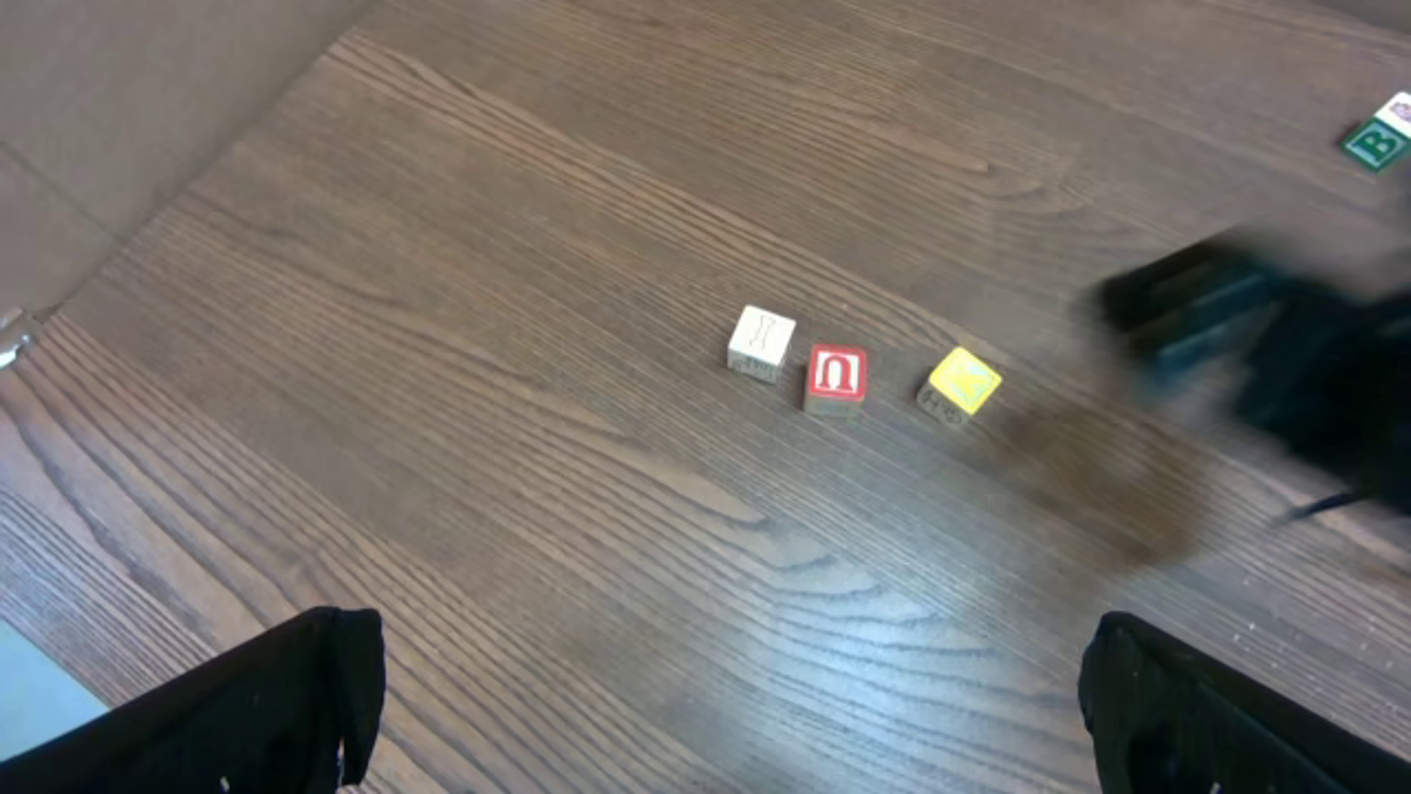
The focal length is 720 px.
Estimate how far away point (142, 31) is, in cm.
42.7
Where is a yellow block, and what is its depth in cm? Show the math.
Position in the image: (962, 378)
Edges: (942, 362), (988, 397)
Size in the image = √((988 − 942)² + (397 − 362)²) = 58 px
True size ≈ 3.0 cm
Depth = focal length × true size ÷ size in the image = 720 × 3.0 ÷ 58 = 37.2 cm
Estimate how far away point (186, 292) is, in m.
0.455
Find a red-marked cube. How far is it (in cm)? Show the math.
Position in the image: (834, 393)
Edges: (809, 378), (866, 384)
Size in the image = √((866 − 809)² + (384 − 378)²) = 57 px
True size ≈ 3.1 cm
Depth = focal length × true size ÷ size in the image = 720 × 3.1 ÷ 57 = 39.2 cm
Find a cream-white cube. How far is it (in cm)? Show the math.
Position in the image: (757, 351)
Edges: (749, 374), (769, 313)
Size in the image = √((769 − 749)² + (374 − 313)²) = 64 px
True size ≈ 3.6 cm
Depth = focal length × true size ÷ size in the image = 720 × 3.6 ÷ 64 = 40.5 cm
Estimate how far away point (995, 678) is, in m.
0.359
